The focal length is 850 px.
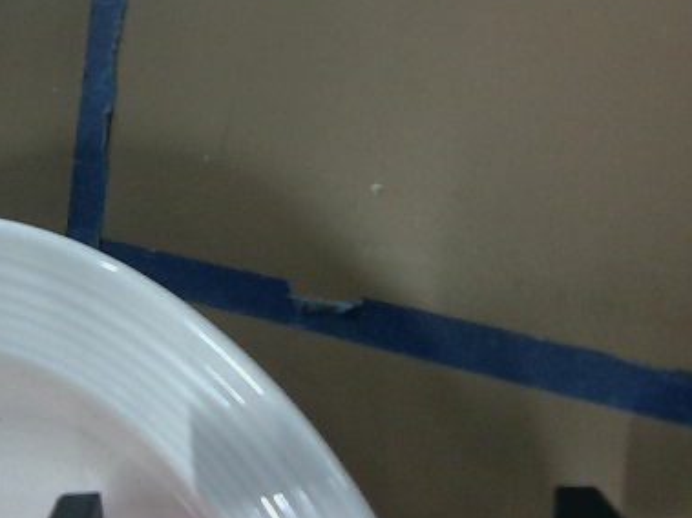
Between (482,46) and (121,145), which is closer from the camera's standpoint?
(482,46)

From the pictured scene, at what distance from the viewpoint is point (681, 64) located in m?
0.15

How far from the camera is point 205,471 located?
0.16 m

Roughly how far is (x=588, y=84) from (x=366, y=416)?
80mm

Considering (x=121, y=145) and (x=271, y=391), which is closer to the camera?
(x=271, y=391)

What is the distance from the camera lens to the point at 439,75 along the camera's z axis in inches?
6.61

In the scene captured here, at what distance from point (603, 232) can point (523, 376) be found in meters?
0.03

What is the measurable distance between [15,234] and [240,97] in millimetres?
56

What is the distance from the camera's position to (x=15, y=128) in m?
0.20

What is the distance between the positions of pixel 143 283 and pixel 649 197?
0.09 metres

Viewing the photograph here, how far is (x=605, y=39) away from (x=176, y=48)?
0.09m

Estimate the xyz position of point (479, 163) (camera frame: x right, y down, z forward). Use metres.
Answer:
(0.026, -0.019, 0.167)

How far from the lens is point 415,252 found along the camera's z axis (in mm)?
173

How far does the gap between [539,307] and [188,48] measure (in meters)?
0.09

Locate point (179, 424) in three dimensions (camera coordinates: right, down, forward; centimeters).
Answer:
(-3.2, 3.2, 16.2)

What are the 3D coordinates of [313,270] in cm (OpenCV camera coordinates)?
(-0.7, 0.2, 18.1)

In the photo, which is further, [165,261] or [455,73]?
[165,261]

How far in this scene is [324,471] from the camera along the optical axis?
0.492 ft

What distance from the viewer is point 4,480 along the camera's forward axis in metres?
0.20

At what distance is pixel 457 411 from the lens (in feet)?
0.57

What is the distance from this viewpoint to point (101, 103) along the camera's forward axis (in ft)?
0.64
